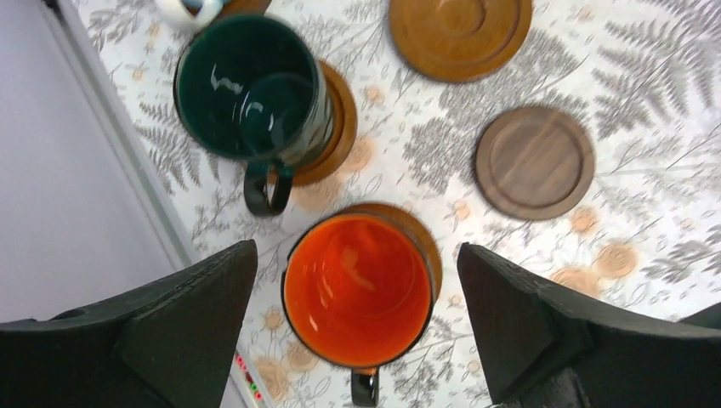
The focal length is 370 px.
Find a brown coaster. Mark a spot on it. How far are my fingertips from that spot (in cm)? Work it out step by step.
Where the fingertips would meet: at (356, 254), depth ≈ 14.9 cm
Brown coaster: at (534, 156), depth ≈ 28.0 cm
Forward = object depth − fingertip depth = 28.0 − 14.9 = 13.1 cm
Right of the fingertips ≈ 13.4 cm
Down from the fingertips ≈ -5.8 cm
Straight-line distance = √(forward² + right² + down²) = √(13.1² + 13.4² + (-5.8)²) = 19.6 cm
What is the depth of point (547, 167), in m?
0.28
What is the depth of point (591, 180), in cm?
27.6
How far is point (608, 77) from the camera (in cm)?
28.0
